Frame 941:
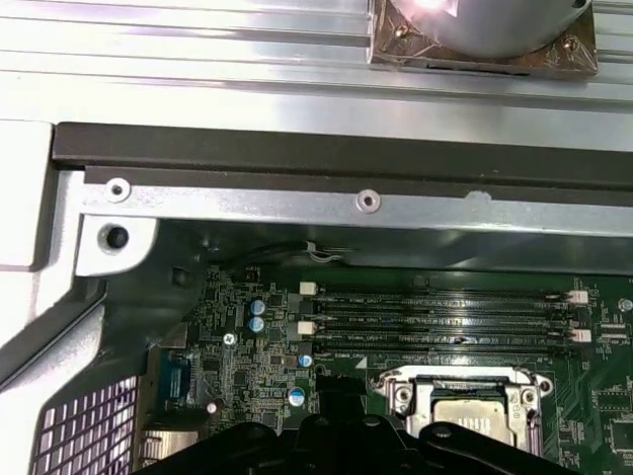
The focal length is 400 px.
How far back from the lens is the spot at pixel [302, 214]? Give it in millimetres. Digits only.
81
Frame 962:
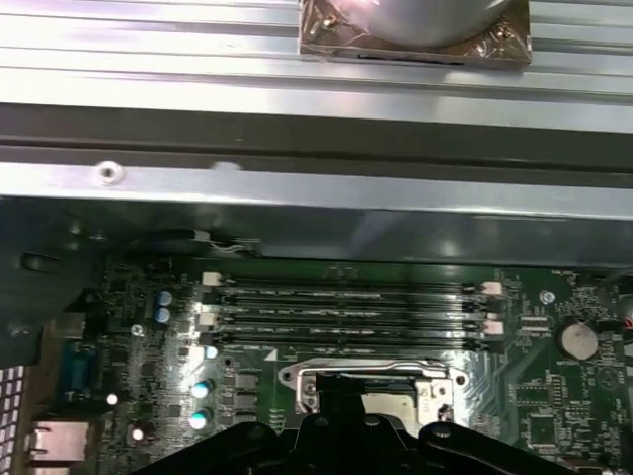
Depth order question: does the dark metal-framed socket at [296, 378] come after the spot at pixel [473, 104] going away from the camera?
No.
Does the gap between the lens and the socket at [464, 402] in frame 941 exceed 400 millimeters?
No.
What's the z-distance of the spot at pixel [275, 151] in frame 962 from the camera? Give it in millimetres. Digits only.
80
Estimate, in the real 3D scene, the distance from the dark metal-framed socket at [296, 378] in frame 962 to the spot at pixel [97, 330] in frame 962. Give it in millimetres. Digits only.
108
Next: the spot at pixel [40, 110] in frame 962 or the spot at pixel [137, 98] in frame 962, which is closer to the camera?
spot at pixel [40, 110] in frame 962
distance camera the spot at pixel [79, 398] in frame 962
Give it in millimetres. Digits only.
208
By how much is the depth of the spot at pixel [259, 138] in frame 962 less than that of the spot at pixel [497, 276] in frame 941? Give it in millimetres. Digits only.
153
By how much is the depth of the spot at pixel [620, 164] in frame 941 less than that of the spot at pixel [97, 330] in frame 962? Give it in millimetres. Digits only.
123
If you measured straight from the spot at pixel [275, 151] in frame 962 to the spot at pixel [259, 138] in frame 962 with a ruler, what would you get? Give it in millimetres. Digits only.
4
